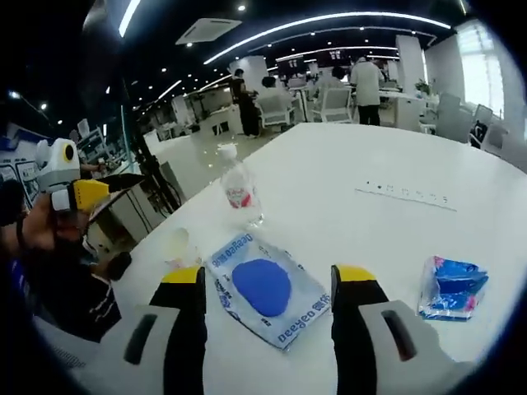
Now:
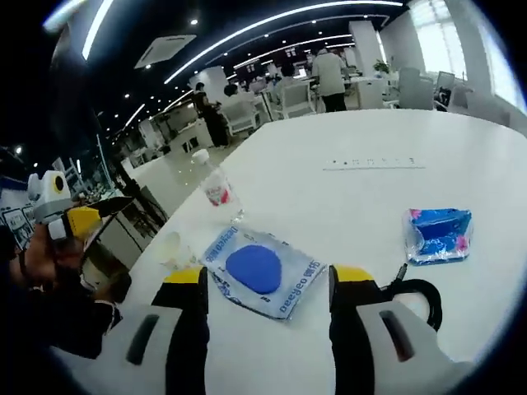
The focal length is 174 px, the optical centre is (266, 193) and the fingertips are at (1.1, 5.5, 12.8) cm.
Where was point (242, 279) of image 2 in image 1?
[246, 294]
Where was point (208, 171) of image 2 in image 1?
[232, 164]
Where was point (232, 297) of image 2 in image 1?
[231, 311]
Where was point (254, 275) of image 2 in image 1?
[259, 293]
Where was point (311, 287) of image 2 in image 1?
[317, 322]
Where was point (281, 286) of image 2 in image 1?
[285, 313]
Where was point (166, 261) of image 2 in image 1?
[171, 259]
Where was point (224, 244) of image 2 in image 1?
[235, 251]
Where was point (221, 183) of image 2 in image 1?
[245, 185]
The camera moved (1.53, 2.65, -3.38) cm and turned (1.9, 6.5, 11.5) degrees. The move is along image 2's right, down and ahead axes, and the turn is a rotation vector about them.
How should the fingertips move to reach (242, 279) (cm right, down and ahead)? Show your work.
Match in image 1: (246, 294)
Lens distortion: too large to triangulate
Depth ~ 25.1 cm
Right of the camera ~ -3.8 cm
Down from the camera ~ 13.6 cm
From the fingertips = (right, down, depth) - fingertips = (-3.8, 13.6, 25.1) - (1.1, 5.5, 12.8) = (-4.9, 8.1, 12.3) cm
Would the fingertips close on that exact spot? no
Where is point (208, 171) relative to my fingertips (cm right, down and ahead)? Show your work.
Match in image 1: (232, 164)
Lens distortion: small
Corrected for the turn = (232, 164) rotated by (-1.9, -6.5, -11.5) degrees = (207, 179)
Shift in y = 179 - 171 = 8 px, too small to triangulate
Depth ~ 31.6 cm
Right of the camera ~ -10.9 cm
Down from the camera ~ -4.2 cm
From the fingertips = (right, down, depth) - fingertips = (-10.9, -4.2, 31.6) - (1.1, 5.5, 12.8) = (-12.0, -9.7, 18.8) cm
Would the fingertips close on that exact spot? no
